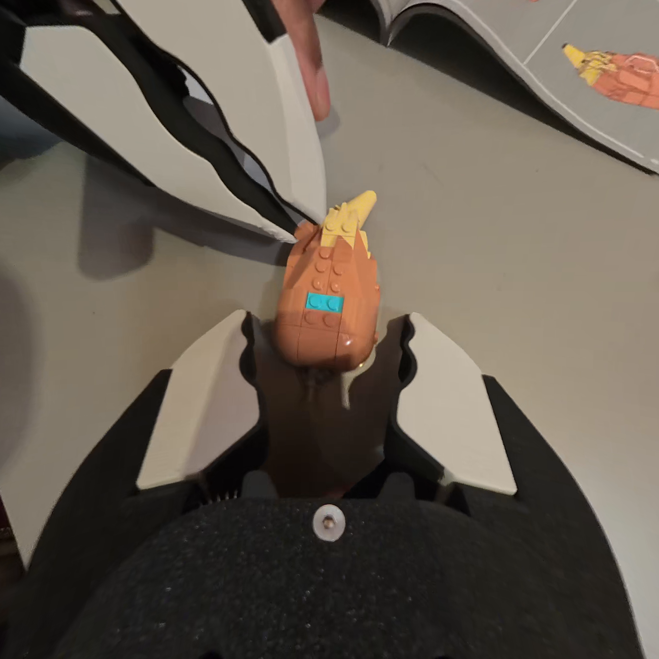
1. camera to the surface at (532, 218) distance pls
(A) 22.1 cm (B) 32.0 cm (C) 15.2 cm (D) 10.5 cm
(C)
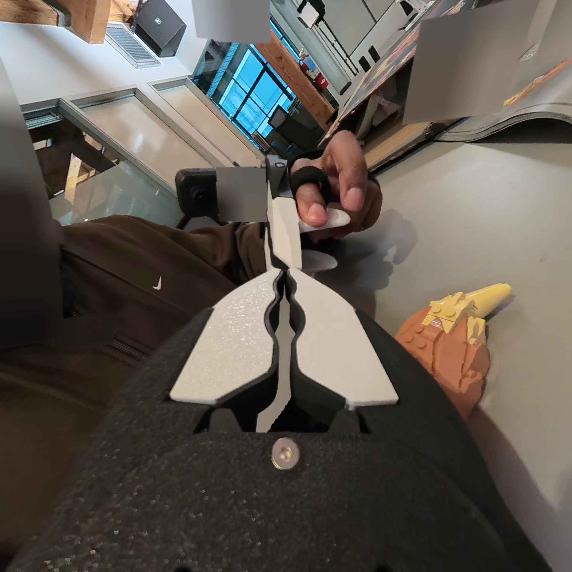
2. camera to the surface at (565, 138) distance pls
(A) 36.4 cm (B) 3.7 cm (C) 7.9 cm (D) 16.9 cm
(D)
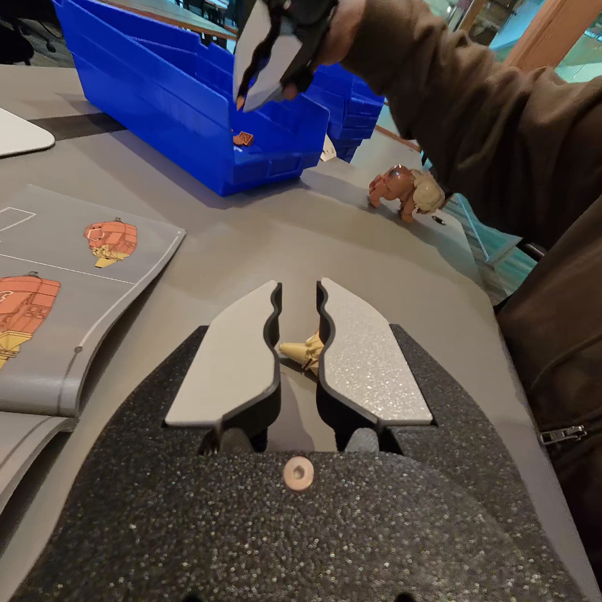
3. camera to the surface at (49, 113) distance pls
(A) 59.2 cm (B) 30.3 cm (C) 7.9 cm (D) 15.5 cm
(B)
